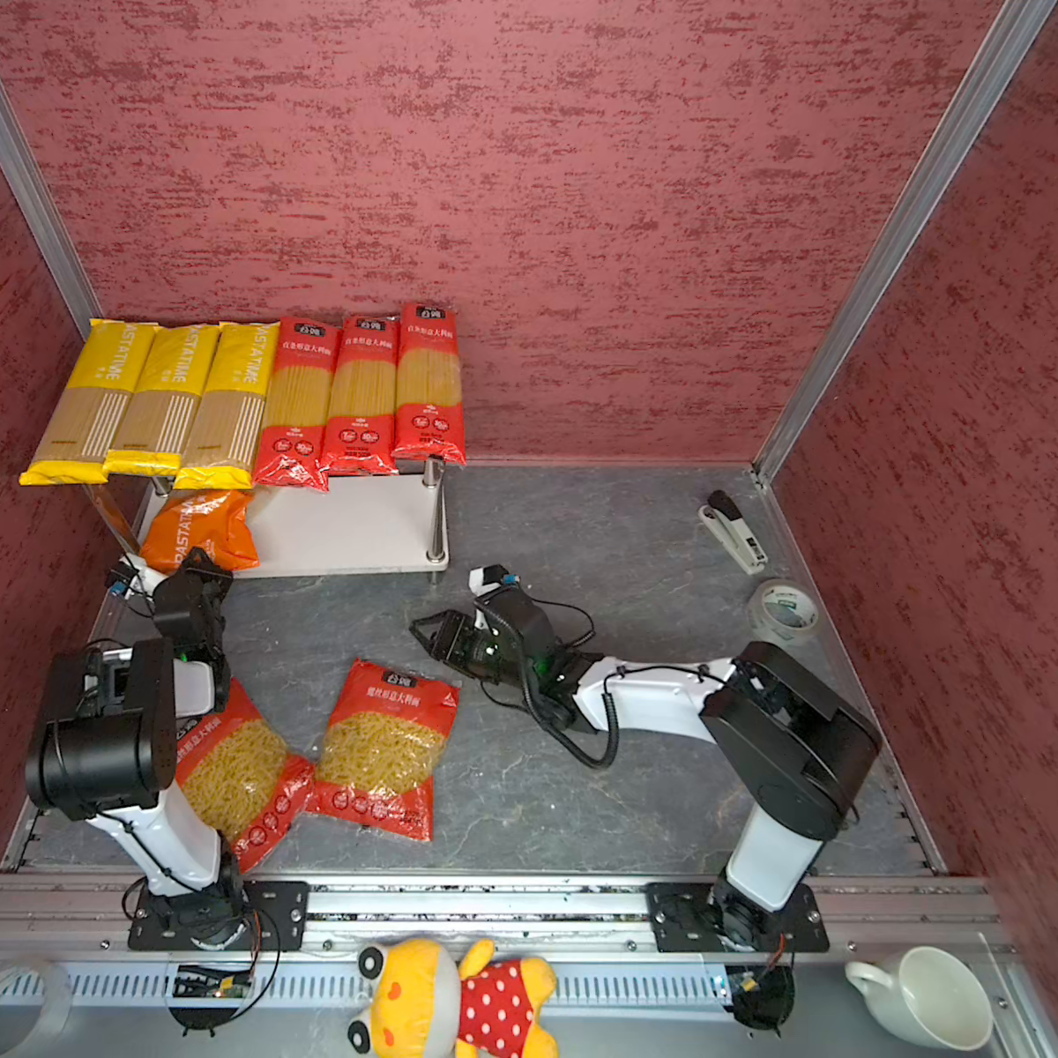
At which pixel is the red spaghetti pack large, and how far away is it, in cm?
(300, 385), 80.0 cm
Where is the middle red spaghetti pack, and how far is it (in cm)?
(362, 418), 75.8 cm
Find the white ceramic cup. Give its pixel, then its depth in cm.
(931, 997), 70.1 cm
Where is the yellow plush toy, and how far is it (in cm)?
(425, 998), 64.5 cm
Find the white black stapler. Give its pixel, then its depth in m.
(733, 533), 1.093 m
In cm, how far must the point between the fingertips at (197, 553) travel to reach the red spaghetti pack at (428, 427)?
42.5
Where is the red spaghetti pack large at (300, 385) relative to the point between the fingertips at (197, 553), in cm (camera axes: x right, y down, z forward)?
18.4, -21.6, -14.6
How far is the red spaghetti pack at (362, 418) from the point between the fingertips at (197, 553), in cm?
36.8
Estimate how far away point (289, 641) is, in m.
0.993
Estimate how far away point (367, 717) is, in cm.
87.4
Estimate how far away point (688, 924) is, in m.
0.749
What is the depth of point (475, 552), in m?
1.112
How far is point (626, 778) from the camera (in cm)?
86.5
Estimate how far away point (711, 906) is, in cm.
75.0
